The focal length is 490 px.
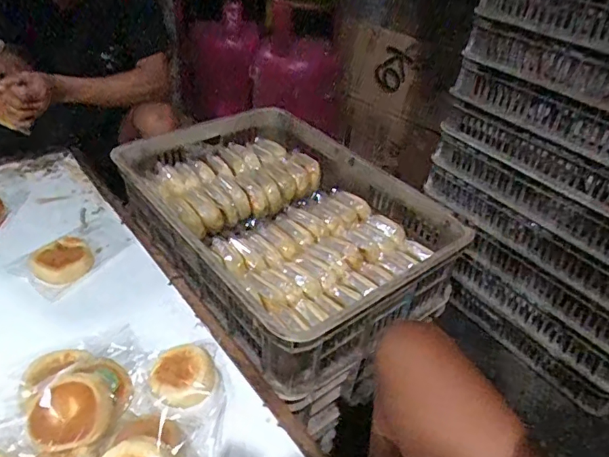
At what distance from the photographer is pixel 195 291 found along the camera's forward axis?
83.9 cm

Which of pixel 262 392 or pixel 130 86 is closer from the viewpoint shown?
pixel 262 392

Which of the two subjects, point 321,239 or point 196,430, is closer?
point 196,430

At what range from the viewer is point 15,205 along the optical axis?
3.476ft

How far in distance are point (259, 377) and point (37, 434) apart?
29.2 cm

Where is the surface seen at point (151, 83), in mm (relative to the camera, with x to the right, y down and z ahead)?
(-369, -348, 1168)

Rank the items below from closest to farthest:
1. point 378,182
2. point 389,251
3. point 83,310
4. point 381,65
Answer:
point 83,310, point 389,251, point 378,182, point 381,65

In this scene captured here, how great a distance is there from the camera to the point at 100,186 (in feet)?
3.700

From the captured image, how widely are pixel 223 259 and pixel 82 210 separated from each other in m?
0.412

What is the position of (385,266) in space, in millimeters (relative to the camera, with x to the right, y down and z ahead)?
(141, 67, 841)

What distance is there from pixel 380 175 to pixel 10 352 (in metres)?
0.695

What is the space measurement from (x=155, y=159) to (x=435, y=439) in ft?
2.645

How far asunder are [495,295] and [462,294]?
80mm

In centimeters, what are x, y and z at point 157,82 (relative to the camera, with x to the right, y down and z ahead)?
(-35.5, -35.2, 117.0)

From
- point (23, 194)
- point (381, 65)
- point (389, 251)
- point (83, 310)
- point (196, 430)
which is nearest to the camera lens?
point (196, 430)

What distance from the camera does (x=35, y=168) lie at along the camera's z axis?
1.182 m

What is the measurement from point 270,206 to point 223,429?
483 mm

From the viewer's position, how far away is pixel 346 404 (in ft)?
2.820

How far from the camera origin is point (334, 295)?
775mm

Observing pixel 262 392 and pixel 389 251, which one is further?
pixel 389 251

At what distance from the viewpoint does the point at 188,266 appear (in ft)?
2.870

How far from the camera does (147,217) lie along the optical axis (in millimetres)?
972

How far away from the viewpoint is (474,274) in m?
1.119
